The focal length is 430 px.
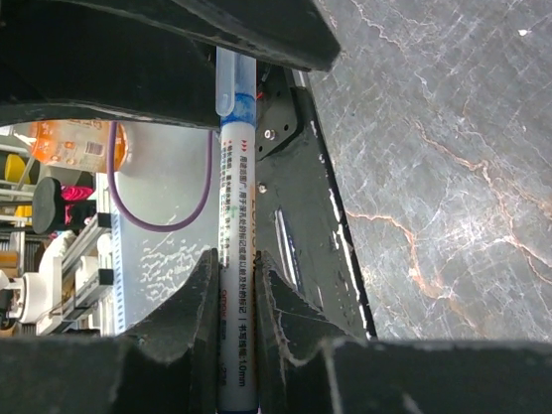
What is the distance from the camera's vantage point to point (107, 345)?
0.112 feet

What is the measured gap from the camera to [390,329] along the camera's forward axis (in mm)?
309

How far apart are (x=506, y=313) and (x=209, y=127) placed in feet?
0.66

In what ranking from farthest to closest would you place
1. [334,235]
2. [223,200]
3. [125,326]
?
[125,326], [334,235], [223,200]

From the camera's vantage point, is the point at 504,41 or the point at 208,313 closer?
the point at 208,313

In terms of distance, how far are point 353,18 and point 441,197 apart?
178 mm

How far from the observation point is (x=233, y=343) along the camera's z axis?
114 mm

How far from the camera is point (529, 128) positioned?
0.26 metres

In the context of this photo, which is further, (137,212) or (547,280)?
(137,212)

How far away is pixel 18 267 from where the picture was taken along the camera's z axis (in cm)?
337.8

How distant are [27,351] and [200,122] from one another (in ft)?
0.43

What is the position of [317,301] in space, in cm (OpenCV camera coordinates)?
(3.4, 7.9, 36.5)

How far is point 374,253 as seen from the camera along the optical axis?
12.84 inches

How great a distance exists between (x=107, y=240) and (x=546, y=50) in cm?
70.1

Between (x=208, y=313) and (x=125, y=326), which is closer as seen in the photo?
(x=208, y=313)

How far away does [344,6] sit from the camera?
0.38m

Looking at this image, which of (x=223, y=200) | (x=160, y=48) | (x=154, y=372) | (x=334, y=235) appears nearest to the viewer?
(x=154, y=372)

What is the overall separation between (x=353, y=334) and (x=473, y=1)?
9.67 inches

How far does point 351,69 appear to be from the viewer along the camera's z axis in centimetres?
36.5

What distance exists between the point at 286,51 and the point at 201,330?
0.253 feet

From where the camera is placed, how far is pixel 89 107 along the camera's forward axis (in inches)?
5.34

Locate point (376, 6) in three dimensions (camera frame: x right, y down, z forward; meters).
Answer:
(0.080, -0.162, 0.353)

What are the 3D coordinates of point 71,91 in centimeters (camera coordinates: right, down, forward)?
(-6.5, -3.7, 13.2)
